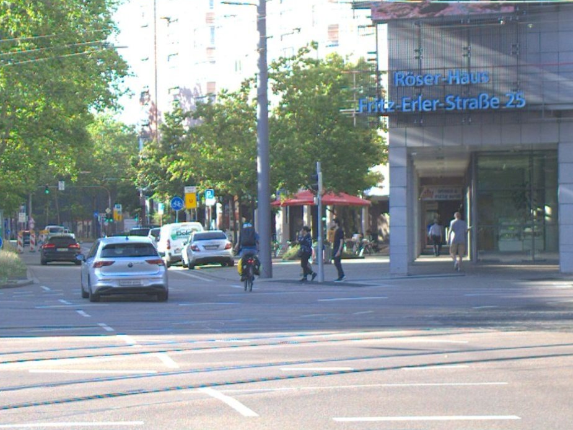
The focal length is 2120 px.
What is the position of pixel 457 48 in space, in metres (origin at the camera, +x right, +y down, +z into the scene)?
(5.16, -5.01, 64.61)

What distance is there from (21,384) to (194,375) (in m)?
2.07

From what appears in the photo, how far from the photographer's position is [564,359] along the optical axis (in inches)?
991

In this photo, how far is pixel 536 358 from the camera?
82.7 feet

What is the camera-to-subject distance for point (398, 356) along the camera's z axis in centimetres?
2577

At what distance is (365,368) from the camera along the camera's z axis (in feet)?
77.2

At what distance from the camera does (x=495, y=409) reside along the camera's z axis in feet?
58.6

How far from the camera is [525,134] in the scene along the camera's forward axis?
6396 cm

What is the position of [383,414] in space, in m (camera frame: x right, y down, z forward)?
(0.81, 1.66, 17.80)

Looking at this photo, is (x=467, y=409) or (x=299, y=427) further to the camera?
(x=467, y=409)

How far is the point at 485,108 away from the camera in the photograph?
63.2 metres

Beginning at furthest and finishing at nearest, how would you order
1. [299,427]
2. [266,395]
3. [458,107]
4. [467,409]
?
[458,107], [266,395], [467,409], [299,427]

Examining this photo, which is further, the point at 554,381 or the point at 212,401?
the point at 554,381

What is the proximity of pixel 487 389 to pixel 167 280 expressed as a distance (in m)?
26.1

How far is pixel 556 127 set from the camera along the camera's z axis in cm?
6352

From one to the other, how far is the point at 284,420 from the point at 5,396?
3.93 m

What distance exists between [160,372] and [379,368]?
245cm

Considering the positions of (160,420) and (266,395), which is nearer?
(160,420)

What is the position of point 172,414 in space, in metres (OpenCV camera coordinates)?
(-0.95, 1.66, 17.70)

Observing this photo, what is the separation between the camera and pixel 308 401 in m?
18.8

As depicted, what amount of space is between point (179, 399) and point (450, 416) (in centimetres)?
317

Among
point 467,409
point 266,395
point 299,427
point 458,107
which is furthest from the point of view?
point 458,107

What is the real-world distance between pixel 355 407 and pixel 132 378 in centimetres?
466
